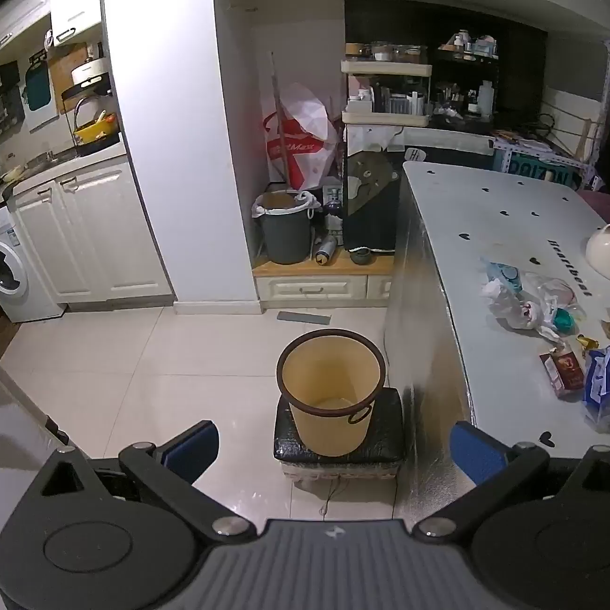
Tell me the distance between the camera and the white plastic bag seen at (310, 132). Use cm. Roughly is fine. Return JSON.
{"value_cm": 115}
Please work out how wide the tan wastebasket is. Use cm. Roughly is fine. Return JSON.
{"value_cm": 23}
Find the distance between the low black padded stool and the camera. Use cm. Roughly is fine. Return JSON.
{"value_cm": 92}
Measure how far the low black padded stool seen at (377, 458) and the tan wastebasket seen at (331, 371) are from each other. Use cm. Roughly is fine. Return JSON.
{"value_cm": 27}
